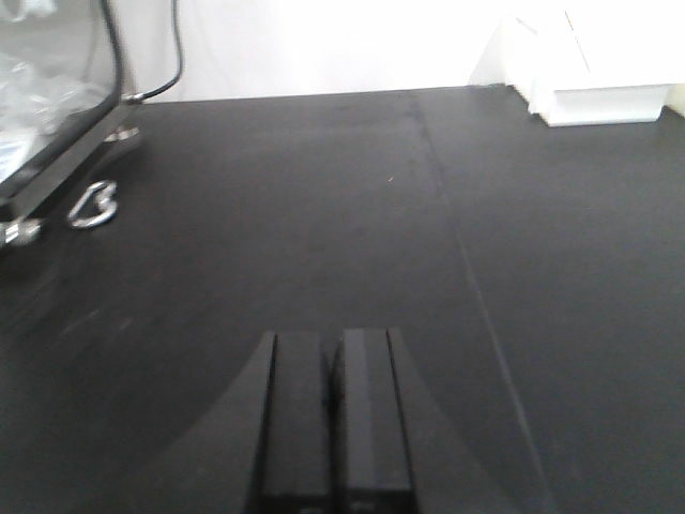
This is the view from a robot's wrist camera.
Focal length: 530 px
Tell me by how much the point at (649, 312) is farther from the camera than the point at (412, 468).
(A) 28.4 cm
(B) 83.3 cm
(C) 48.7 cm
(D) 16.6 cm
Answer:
(A)
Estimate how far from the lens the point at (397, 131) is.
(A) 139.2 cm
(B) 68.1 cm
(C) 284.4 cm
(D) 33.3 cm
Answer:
(B)
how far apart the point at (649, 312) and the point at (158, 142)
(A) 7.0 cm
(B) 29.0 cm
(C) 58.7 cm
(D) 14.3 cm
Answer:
(C)
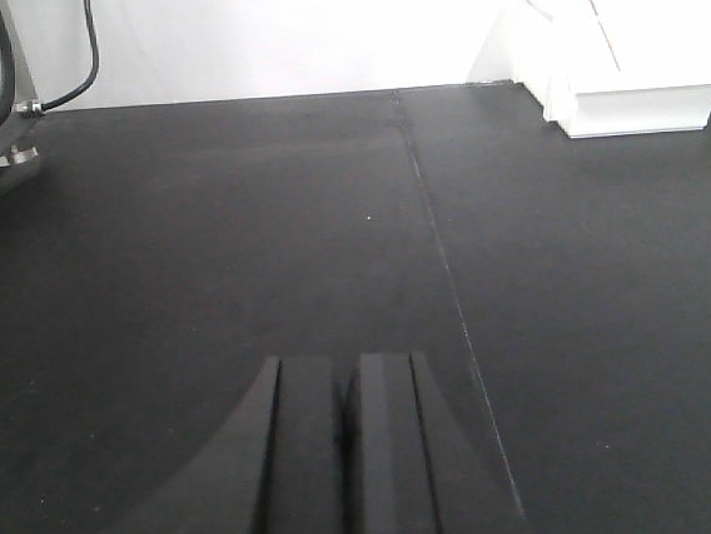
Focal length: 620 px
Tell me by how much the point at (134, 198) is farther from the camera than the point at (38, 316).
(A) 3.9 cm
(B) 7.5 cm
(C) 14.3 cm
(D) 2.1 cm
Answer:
(C)
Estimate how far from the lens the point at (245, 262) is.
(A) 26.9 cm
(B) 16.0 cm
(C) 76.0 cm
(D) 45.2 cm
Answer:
(D)
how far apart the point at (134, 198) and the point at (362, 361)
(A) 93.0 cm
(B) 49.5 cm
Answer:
(B)
